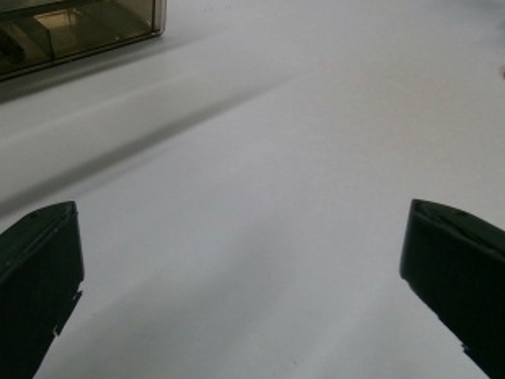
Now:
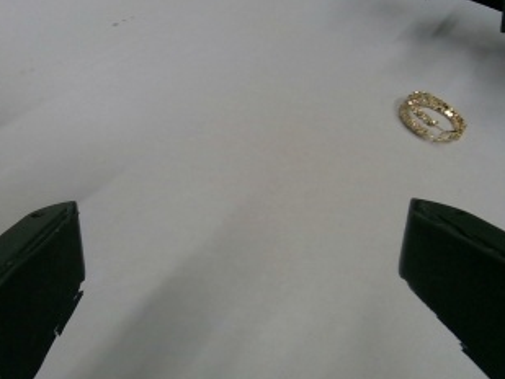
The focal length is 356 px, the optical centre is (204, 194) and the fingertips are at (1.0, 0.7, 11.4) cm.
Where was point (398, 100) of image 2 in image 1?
[503, 66]
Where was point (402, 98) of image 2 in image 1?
out of view
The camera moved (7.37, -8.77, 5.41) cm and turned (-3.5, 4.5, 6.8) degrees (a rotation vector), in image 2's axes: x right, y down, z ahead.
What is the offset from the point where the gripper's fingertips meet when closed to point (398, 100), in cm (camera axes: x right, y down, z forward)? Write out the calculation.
Same point in image 1: (503, 66)
Lens distortion: small
Without the rotation = (503, 66) rotated by (3.5, -4.5, -6.8) degrees = (448, 17)
Disparity in y = 17 - 100 = -83 px
Pixels from centre = 17 - 194 = -177 px
Depth = (focal length * move down - pixels from centre * move ahead) / disparity = (356 * (-8.77) - (-177) * 5.41) / (-83) = (-3122.12 - (-957.57)) / (-83) = -2164.55 / (-83) = 26.1 cm
Right of the camera ~ 14.4 cm
Down from the camera ~ -7.0 cm
From the fingertips = (right, down, depth) - fingertips = (14.4, -7.0, 26.1) - (1.0, 0.7, 11.4) = (13.4, -7.7, 14.7) cm
Would the fingertips close on that exact spot? no
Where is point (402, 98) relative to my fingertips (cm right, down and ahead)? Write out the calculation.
Same point in image 1: out of view, so can't triangulate
Estimated depth ~ 26.1 cm
Right of the camera ~ 14.7 cm
Down from the camera ~ -7.1 cm
From the fingertips = (right, down, depth) - fingertips = (14.7, -7.1, 26.1) - (1.0, 0.7, 11.4) = (13.7, -7.8, 14.7) cm
Would the fingertips close on that exact spot? no
